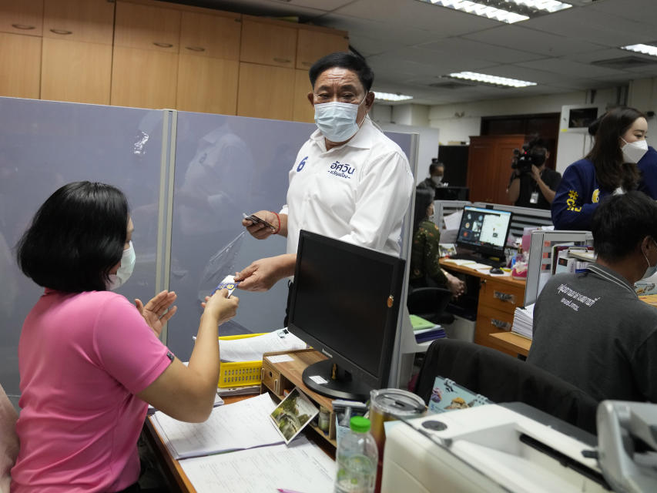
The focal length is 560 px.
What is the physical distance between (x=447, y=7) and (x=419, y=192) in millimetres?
1745

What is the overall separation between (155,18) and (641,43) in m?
4.47

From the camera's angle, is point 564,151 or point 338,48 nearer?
point 338,48

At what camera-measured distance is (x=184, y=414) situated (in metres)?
1.14

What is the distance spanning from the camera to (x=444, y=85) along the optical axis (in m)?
8.45

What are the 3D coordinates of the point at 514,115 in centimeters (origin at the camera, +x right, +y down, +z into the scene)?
(307, -217, 930)

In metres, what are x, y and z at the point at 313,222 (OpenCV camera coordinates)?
(-0.05, -0.08, 1.85)

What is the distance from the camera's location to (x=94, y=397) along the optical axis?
1086 mm

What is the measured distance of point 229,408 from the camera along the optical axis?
1442 millimetres

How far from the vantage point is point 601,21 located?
15.5 feet

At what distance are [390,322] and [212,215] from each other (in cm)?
156

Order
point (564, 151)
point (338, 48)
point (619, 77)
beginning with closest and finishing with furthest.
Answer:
1. point (338, 48)
2. point (619, 77)
3. point (564, 151)

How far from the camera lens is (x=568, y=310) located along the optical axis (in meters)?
1.59

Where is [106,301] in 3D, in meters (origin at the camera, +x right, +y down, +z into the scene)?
(-0.42, 0.11, 1.07)

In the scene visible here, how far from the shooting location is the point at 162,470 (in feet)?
4.29

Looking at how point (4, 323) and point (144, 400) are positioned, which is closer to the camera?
point (144, 400)

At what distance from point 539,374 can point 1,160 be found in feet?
7.03

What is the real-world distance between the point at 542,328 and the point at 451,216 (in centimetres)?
349

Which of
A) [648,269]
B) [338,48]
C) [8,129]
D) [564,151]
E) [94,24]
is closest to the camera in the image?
[648,269]

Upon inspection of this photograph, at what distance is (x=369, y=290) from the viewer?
4.18 feet

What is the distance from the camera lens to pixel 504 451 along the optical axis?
753 mm

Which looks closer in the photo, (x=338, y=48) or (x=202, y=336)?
(x=202, y=336)

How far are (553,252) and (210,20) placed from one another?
3.53m
